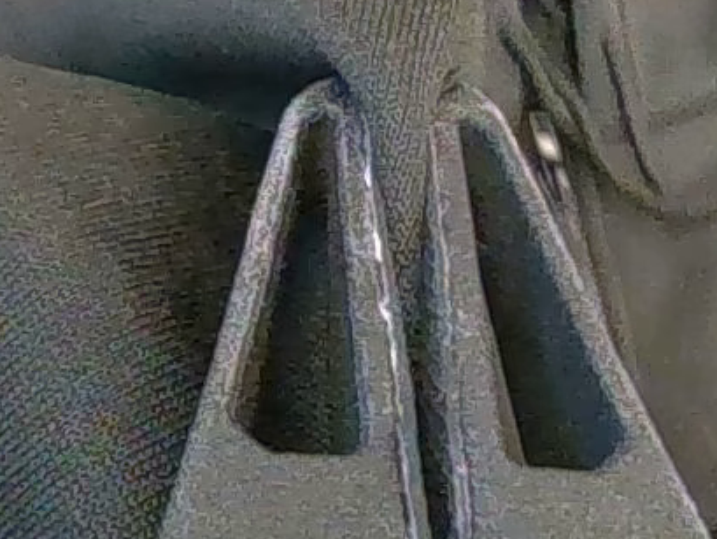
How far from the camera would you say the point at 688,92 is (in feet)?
1.16

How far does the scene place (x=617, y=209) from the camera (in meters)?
0.34

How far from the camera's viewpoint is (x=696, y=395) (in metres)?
0.33

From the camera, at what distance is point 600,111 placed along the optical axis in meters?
0.34

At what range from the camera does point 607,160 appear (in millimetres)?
336
